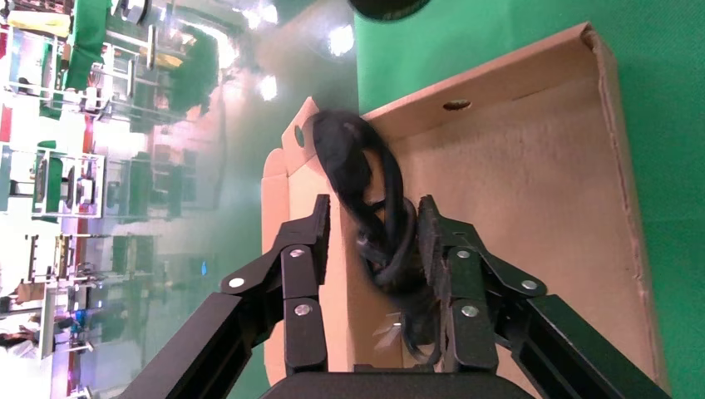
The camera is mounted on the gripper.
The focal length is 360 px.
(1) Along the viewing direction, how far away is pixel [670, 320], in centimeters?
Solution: 18.2 centimeters
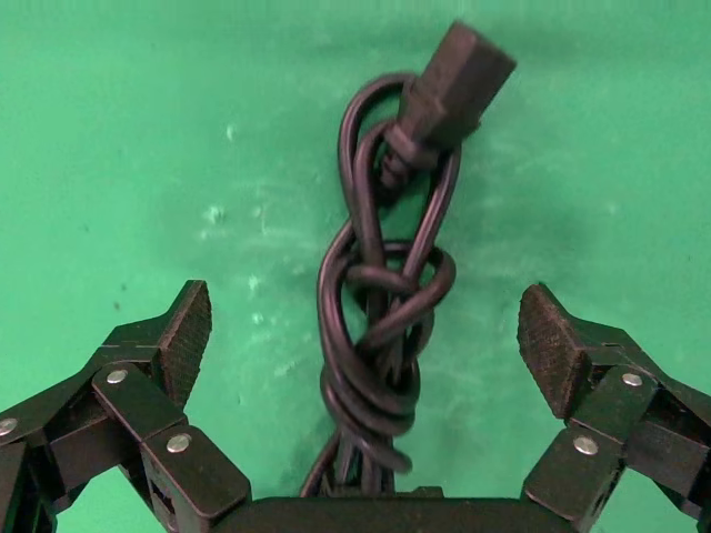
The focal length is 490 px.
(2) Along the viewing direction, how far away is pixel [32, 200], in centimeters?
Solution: 18.7 centimeters
